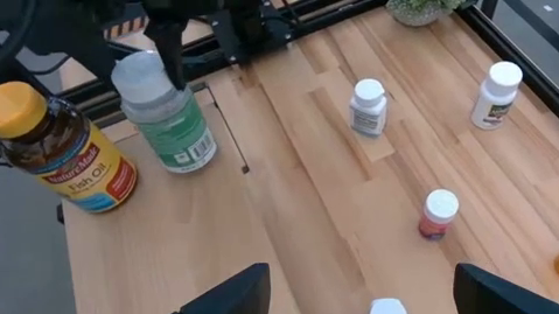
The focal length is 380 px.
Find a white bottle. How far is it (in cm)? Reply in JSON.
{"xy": [498, 91], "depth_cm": 51.8}
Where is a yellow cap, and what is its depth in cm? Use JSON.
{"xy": [11, 110], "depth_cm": 29.3}
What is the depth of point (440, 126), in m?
0.60
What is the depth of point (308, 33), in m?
0.71
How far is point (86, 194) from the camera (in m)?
0.36
